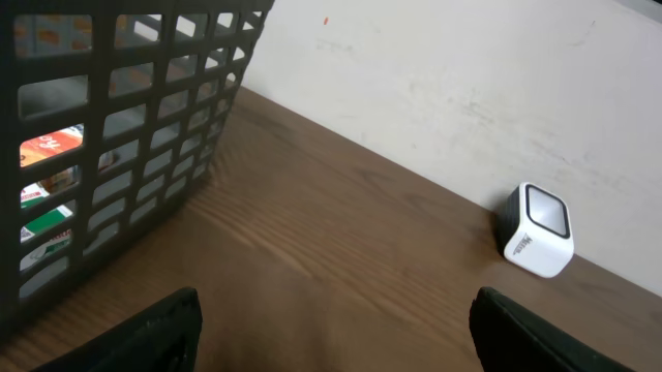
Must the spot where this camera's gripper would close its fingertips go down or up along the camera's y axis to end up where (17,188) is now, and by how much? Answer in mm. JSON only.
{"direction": "up", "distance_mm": 33}

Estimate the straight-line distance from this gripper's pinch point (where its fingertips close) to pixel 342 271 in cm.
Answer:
25.4

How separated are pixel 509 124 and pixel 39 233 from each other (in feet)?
1.907

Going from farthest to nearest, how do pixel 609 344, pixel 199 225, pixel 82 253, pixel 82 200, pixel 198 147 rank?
pixel 609 344 → pixel 199 225 → pixel 198 147 → pixel 82 253 → pixel 82 200

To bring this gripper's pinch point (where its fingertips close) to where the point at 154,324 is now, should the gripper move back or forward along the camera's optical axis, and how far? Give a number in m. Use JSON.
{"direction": "back", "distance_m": 0.022}

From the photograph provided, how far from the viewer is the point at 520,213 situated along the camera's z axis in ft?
1.599

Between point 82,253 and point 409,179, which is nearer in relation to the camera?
point 82,253

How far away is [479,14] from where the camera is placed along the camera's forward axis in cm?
48.8

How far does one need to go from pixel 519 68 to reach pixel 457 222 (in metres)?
0.251

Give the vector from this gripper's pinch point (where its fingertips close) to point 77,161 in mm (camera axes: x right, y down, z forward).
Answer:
(-114, -45, 54)

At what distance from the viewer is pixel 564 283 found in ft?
1.672

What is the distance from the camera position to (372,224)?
1.419ft

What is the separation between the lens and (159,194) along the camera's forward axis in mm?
254

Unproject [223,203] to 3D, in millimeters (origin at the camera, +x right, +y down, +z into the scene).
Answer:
(-116, 17, 354)

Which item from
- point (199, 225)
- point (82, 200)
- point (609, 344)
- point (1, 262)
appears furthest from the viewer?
point (609, 344)

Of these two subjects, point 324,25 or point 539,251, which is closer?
point 539,251

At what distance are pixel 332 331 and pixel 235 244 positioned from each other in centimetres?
11.8

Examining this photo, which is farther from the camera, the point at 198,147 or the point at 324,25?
the point at 324,25

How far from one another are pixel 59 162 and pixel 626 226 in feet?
2.442

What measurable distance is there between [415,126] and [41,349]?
533 mm

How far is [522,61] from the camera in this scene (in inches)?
19.59

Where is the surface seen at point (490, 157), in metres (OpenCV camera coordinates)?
(0.266, -0.049, 0.568)

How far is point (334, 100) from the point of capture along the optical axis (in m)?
0.598

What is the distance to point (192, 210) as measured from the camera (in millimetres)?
328

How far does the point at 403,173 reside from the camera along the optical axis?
59.9 cm

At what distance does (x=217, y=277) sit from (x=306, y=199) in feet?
0.535

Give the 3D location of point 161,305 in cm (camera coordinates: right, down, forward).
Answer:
(-4.1, 2.8, 7.9)
